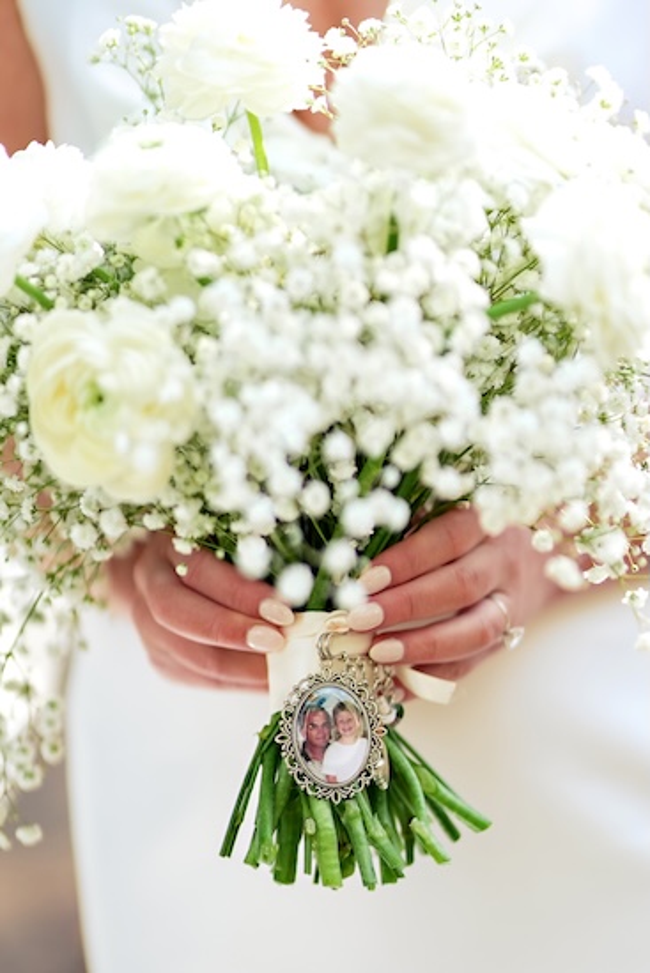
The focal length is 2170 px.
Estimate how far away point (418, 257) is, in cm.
58.3
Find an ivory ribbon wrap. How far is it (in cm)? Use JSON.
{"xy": [344, 641], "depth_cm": 71.4}
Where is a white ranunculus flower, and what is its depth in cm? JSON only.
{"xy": [110, 398], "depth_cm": 58.5}
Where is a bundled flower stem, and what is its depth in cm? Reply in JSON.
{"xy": [348, 819], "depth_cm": 68.9}
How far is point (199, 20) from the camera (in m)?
0.646
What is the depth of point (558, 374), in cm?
58.7
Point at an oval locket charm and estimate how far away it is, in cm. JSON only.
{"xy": [335, 720], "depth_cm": 69.4}
